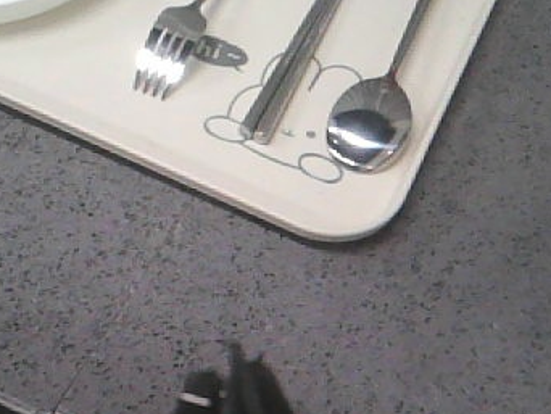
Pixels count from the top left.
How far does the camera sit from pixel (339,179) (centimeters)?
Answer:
I'd say 35.5 centimeters.
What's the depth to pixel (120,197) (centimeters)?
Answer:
Depth: 33.8 centimeters.
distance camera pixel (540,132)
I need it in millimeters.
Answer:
386 millimeters or so.
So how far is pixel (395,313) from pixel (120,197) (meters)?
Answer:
I get 0.125 meters.
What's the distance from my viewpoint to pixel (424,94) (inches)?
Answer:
It's about 15.3 inches away.
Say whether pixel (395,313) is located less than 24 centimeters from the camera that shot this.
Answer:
no
